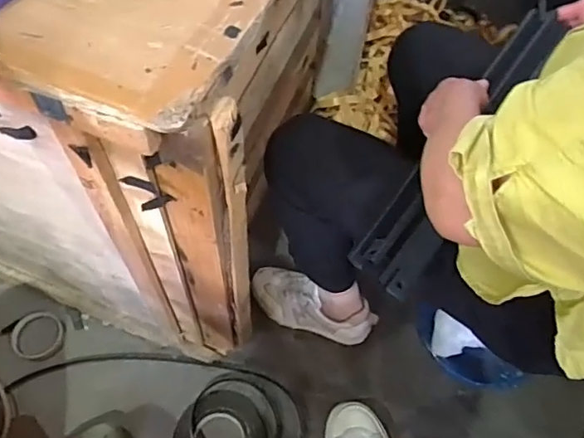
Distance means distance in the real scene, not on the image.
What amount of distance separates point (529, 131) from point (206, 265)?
0.395m

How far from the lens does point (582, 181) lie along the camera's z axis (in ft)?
1.049

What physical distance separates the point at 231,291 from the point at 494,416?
533mm

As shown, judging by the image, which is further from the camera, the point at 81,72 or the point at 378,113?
the point at 378,113

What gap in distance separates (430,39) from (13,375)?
84.0cm

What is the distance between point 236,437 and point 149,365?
20.6 cm

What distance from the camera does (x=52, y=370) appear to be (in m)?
0.910

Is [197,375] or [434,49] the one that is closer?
[434,49]

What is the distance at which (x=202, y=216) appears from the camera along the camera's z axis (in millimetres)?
523

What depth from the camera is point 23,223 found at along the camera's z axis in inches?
28.62

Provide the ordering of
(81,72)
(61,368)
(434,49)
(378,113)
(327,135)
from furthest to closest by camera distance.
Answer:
(378,113) → (61,368) → (434,49) → (327,135) → (81,72)

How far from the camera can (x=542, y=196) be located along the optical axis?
332 mm

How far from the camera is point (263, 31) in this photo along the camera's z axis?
72.4 centimetres

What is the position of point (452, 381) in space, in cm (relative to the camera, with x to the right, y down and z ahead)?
(27.7, 28.0, 93.9)

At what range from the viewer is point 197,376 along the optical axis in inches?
36.52

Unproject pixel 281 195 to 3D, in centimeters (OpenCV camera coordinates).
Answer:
(-1.3, -3.0, 69.4)

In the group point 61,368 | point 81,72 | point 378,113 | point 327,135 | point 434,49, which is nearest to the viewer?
point 81,72

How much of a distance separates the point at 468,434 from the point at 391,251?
19.54 inches

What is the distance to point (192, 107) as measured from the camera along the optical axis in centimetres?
38.8

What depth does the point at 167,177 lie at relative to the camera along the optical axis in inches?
18.80

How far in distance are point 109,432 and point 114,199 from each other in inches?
18.81

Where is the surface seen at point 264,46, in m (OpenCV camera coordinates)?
(-0.038, -0.234, 0.736)

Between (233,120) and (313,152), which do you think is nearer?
(233,120)
